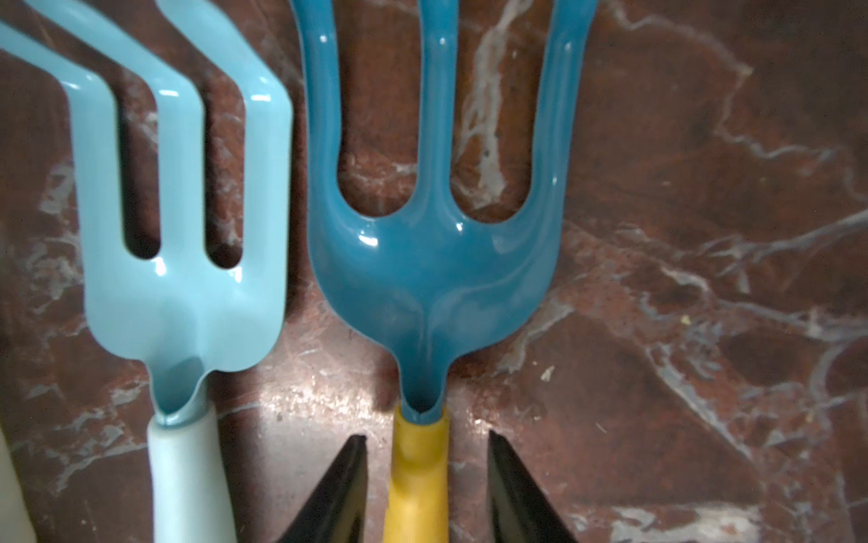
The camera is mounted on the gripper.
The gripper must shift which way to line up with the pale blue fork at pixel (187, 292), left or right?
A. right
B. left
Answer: B. left
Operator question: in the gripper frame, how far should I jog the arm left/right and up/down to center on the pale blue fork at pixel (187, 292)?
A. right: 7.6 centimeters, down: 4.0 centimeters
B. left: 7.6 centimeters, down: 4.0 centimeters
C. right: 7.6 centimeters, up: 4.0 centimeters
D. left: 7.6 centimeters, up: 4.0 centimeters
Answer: D. left: 7.6 centimeters, up: 4.0 centimeters
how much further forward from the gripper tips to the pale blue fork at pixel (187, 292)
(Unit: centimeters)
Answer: 2.1 centimeters.
